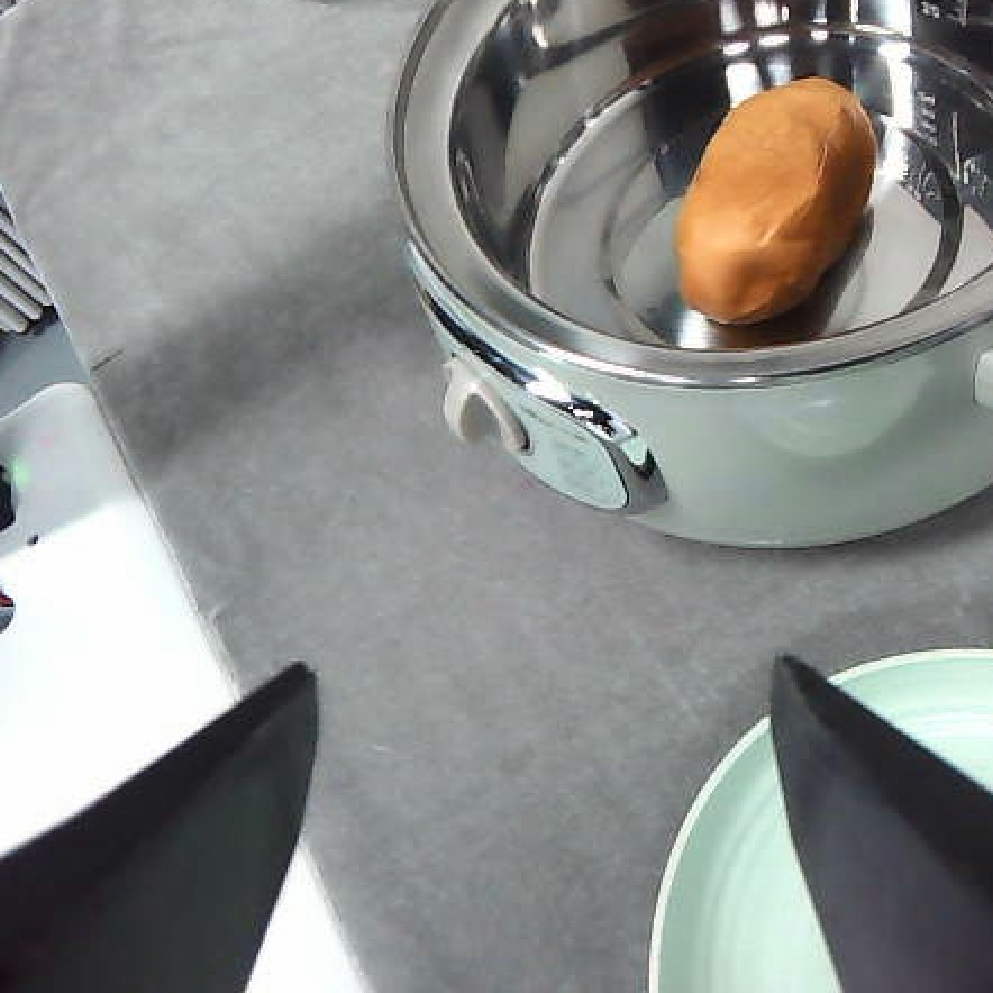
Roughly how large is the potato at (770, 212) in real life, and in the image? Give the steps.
Real span ≈ 8.6 cm
Edge pixels: (724, 321), (827, 82)
Span in the image = √((827 - 724)² + (321 - 82)²) = 260 px
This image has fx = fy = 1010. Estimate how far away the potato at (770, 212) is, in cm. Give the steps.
Depth = focal length · real span / span in the image = 1010 · 8.6 / 260 = 33.4 cm
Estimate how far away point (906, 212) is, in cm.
38.3
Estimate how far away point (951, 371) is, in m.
0.266
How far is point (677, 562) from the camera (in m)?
0.389
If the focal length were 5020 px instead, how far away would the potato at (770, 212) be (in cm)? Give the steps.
Depth = focal length · real span / span in the image = 5020 · 8.6 / 260 = 166.0 cm
